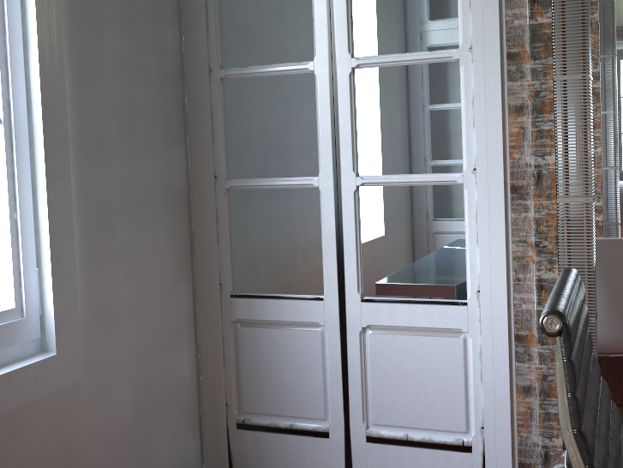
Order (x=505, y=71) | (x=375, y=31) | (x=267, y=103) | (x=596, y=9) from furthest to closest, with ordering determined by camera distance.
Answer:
(x=596, y=9) > (x=267, y=103) > (x=375, y=31) > (x=505, y=71)

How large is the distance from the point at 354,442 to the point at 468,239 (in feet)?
2.93

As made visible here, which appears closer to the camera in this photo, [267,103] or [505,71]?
[505,71]

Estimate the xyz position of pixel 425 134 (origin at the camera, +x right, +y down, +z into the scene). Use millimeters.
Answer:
(405, -354, 2661)

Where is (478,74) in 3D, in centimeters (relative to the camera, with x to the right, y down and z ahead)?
(57, -54, 253)

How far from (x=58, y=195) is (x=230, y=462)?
1.34 metres

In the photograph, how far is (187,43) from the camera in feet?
9.78

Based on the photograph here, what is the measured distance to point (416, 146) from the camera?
2681mm

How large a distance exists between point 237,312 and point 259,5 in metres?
1.19

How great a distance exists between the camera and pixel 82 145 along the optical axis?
2.51 metres

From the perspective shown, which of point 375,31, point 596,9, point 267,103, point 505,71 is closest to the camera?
point 505,71

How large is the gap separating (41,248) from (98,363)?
0.44m

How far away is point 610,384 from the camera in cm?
364

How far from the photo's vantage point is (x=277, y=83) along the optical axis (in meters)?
2.87

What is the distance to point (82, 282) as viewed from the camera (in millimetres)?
2519

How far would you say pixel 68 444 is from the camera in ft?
8.11

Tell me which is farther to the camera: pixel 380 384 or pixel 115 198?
pixel 380 384

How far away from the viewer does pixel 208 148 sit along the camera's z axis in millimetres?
2996

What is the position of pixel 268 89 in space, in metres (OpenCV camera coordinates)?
(-0.16, -0.55, 2.89)

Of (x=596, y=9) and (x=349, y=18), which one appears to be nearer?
(x=349, y=18)

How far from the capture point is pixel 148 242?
2834 millimetres

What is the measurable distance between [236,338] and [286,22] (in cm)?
125

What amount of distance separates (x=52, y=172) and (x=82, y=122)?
0.73 ft
